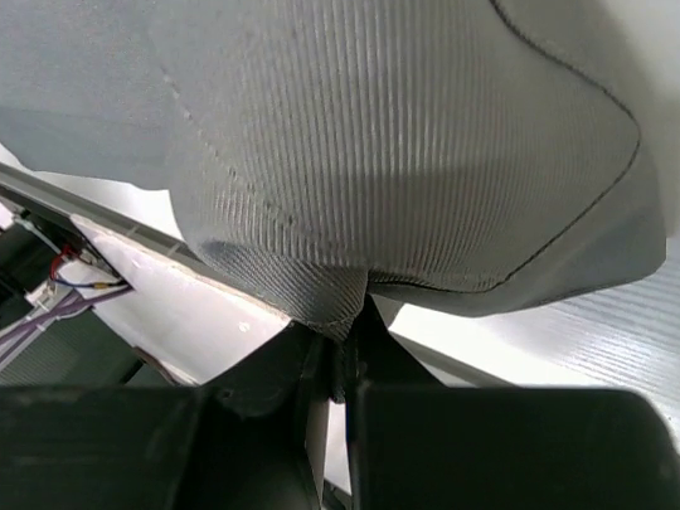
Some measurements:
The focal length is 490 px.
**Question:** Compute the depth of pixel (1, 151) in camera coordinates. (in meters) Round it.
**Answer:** Depth: 0.44 meters.

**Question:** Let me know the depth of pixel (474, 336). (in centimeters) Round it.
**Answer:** It's 20 centimeters away.

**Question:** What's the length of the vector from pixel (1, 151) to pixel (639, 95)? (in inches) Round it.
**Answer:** Best guess: 20 inches.

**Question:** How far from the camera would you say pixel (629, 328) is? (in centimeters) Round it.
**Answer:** Estimated at 14 centimeters.

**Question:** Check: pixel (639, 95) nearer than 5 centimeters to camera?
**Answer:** No

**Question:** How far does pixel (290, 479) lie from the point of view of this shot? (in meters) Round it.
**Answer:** Roughly 0.07 meters from the viewpoint.

